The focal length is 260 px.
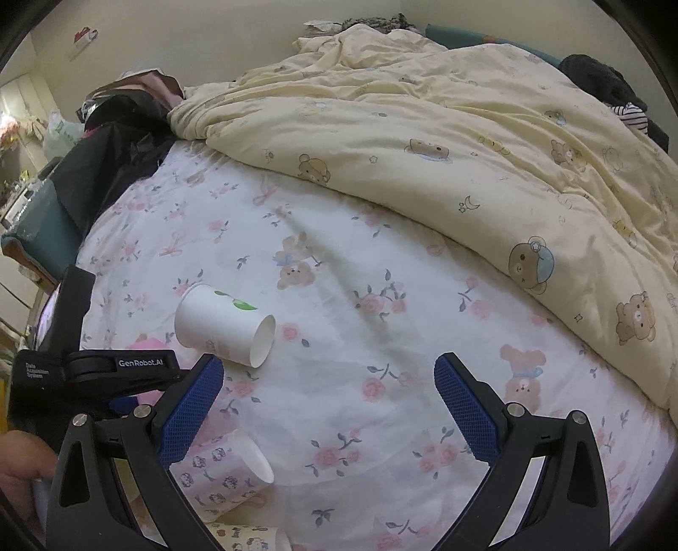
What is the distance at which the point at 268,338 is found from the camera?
240 mm

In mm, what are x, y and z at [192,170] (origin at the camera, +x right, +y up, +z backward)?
(-303, 246, -485)

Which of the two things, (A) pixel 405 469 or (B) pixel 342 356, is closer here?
(A) pixel 405 469

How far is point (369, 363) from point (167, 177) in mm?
583

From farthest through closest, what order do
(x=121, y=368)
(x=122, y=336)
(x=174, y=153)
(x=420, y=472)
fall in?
(x=174, y=153)
(x=122, y=336)
(x=420, y=472)
(x=121, y=368)

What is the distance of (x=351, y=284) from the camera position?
10.34 inches

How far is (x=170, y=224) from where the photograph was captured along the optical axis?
0.383 m

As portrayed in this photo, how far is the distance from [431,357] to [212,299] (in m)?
0.202

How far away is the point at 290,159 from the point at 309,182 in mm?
47

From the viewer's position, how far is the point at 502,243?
20.2 cm

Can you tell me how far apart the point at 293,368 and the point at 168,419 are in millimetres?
175

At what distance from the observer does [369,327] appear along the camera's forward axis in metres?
0.239

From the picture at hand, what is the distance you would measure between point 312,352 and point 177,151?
0.717 metres

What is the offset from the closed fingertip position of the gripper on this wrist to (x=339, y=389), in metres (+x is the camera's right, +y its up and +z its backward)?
(0.009, -0.058, -0.087)

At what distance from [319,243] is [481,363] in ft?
0.699

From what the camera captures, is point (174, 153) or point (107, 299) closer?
point (107, 299)

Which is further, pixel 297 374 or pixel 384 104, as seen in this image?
pixel 384 104

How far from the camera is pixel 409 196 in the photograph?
0.257 m

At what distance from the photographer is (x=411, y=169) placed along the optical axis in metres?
0.256

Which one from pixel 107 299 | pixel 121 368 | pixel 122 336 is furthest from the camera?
pixel 107 299

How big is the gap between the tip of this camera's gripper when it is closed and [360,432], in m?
0.112

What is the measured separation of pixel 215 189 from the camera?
0.416 metres

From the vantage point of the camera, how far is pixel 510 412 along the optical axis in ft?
0.204

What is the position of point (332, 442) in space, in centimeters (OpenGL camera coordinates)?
(0.3, -13.5, -18.9)

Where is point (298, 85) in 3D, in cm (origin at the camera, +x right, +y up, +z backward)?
(-7.0, 45.6, -47.9)

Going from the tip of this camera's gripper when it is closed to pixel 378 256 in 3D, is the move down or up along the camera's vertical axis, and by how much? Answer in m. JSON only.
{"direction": "up", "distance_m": 0.063}

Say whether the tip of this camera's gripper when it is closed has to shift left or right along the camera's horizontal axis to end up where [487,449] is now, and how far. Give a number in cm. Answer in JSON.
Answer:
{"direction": "right", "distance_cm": 4.9}
